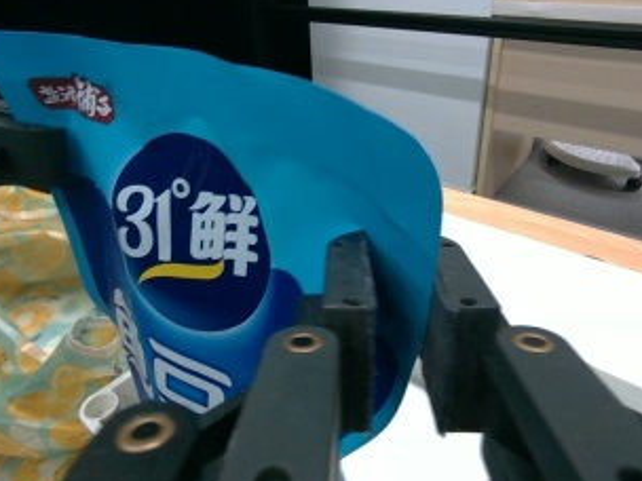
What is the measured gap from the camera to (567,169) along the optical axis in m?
1.889

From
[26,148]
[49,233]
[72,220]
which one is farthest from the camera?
[49,233]

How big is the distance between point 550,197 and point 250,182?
5.999 ft

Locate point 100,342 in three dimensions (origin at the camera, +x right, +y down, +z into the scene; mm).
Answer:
(-120, 56, 259)

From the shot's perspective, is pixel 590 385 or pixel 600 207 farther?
pixel 600 207

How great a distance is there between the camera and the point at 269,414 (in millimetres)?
56

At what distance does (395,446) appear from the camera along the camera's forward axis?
0.965 feet

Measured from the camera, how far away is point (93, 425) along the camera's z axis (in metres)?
0.240

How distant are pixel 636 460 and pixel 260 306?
0.381 ft

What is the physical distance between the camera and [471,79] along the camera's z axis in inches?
56.82

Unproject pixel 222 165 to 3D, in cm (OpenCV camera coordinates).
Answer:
(-3.0, -2.3, 14.3)

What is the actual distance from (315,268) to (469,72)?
1.497 meters

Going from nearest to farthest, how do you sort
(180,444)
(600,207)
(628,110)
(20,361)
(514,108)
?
(180,444) < (20,361) < (628,110) < (514,108) < (600,207)

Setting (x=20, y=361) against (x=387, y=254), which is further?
(x=20, y=361)

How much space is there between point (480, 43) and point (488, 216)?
105.2cm

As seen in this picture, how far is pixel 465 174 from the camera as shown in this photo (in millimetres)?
1620

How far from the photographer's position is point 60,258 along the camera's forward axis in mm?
441

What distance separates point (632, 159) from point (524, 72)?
0.723m

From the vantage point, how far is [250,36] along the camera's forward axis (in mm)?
1514

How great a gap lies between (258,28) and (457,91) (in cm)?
68.2

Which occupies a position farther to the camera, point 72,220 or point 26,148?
point 72,220

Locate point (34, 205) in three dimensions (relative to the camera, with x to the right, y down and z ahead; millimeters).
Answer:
(-250, -31, 416)

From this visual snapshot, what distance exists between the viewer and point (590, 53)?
4.023ft
